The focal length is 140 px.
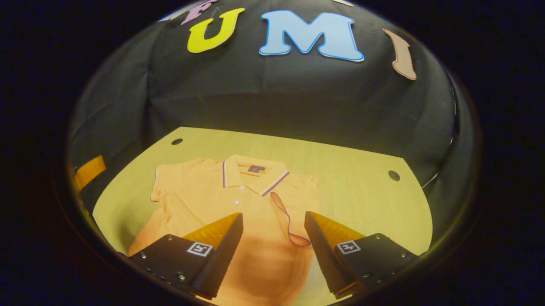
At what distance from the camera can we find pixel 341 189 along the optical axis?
11.64 inches

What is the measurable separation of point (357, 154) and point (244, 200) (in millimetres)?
406

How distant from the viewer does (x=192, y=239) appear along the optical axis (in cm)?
7.7

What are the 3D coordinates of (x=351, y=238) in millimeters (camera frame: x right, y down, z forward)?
(64, 76, 78)

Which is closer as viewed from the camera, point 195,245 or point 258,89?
point 195,245

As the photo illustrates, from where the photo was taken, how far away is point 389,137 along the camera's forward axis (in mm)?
393

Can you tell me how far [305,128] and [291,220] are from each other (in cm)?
36.1

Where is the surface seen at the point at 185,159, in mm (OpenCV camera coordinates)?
(-289, 12, 378)

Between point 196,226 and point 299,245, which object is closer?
point 299,245

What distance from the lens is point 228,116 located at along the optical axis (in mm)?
510

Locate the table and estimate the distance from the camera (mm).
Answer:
(362,191), 284 mm

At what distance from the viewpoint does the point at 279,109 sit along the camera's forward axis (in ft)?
1.47

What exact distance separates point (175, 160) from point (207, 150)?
0.12 metres

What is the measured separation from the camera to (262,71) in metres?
0.38

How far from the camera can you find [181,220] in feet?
0.67

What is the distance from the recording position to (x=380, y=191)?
0.902 ft

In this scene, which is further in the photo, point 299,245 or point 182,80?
point 182,80

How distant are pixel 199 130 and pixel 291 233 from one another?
0.60 m
